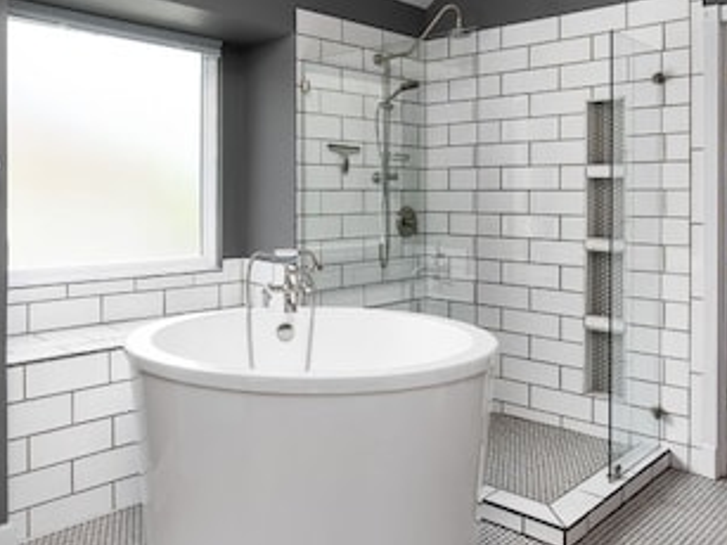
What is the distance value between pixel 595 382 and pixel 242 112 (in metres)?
2.21

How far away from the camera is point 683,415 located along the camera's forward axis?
3.42m

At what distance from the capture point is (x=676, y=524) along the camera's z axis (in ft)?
9.51

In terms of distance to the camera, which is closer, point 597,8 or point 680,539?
point 680,539

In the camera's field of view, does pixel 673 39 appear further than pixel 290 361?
Yes

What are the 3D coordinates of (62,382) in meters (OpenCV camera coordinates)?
(-1.11, 0.40, 2.56)

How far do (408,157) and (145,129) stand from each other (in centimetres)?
129

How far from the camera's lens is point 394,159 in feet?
10.9

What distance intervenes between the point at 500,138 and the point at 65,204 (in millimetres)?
2056

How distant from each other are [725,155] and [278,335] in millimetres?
2121

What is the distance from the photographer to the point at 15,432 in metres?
2.44

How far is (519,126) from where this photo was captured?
11.3ft

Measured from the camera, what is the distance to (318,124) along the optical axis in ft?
10.6

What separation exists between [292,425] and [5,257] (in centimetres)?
122

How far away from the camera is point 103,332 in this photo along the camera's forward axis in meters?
2.98

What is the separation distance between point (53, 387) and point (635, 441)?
2.46 meters

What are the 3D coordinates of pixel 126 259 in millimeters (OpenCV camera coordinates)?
(-1141, -69, 3296)

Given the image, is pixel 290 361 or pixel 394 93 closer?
pixel 290 361

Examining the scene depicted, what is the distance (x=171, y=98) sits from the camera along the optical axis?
340 centimetres

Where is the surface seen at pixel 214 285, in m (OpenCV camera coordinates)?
(-0.78, 0.06, 3.59)

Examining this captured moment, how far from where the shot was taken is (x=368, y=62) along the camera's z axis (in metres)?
3.38
